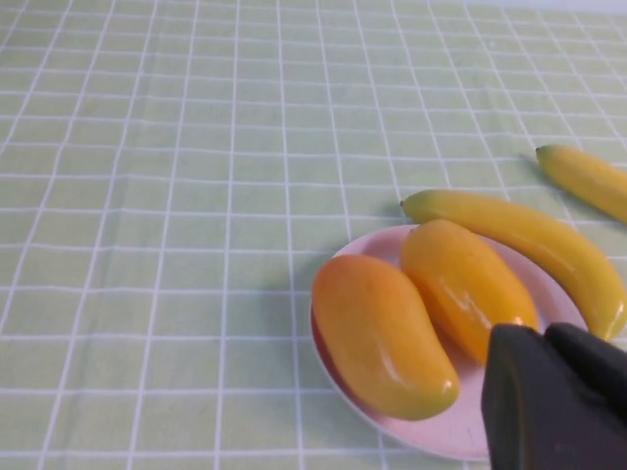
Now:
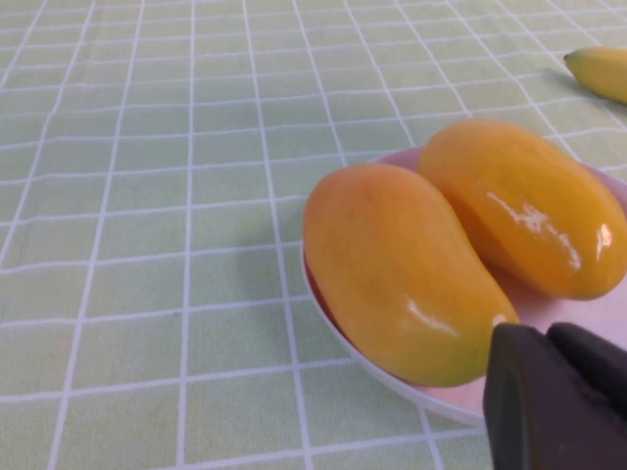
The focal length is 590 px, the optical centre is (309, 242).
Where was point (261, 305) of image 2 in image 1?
[276, 340]
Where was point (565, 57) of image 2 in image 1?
[537, 149]
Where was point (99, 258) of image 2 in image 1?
[160, 287]
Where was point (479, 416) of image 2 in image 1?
[409, 443]
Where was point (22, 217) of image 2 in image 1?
[101, 245]
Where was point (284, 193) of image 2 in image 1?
[299, 247]
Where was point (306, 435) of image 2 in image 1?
[300, 440]
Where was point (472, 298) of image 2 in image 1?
[418, 373]
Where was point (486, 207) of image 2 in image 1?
[441, 298]
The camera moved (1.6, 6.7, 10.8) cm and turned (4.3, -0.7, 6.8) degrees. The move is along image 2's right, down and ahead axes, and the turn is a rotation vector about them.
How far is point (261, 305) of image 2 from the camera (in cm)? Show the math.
Same point in image 1: (276, 340)
Lens distortion: small
With the camera's turn undone = (276, 340) rotated by (-4.3, 0.7, -6.8) degrees = (297, 389)
Shift in y = 389 - 305 = 84 px
Pixels from centre = 389 - 242 = 147 px
Depth = (focal length × move down - pixels from centre × move ahead) / shift = (590 × 6.7 - 147 × 10.8) / 84 = (3953 - 1587.6) / 84 = 2365.4 / 84 = 28.2 cm
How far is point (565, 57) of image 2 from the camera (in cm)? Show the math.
Same point in image 1: (537, 149)
Lens distortion: small
With the camera's turn undone = (537, 149) rotated by (-4.3, 0.7, -6.8) degrees = (533, 167)
Shift in y = 167 - 57 = 110 px
Pixels from centre = 167 - 242 = -75 px
Depth = (focal length × move down - pixels from centre × move ahead) / shift = (590 × 6.7 - (-75) × 10.8) / 110 = (3953 - (-810)) / 110 = 4763 / 110 = 43.3 cm
